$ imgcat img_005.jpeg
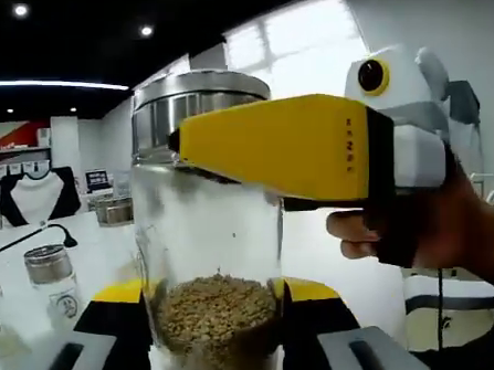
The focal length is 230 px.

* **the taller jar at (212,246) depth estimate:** 7.6cm
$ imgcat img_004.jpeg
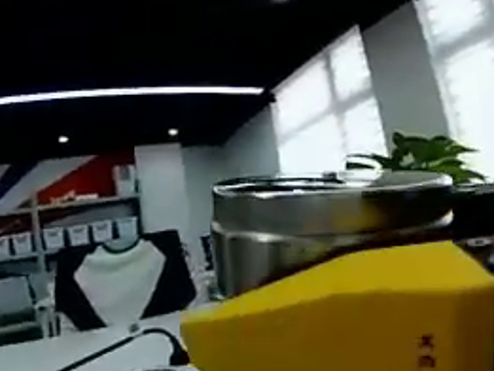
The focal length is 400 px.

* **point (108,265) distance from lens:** 123.4cm
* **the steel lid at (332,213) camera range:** 6.5cm
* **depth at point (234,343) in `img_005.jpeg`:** 7.2cm
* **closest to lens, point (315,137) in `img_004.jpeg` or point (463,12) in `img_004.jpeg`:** Point (463,12) in `img_004.jpeg`
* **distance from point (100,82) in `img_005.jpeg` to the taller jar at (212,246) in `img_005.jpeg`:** 423.4cm
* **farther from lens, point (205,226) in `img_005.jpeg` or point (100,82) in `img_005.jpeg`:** Point (100,82) in `img_005.jpeg`
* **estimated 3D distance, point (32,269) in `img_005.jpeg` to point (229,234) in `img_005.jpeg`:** 17.2cm
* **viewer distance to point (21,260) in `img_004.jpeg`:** 439.8cm
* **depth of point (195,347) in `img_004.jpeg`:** 6.1cm
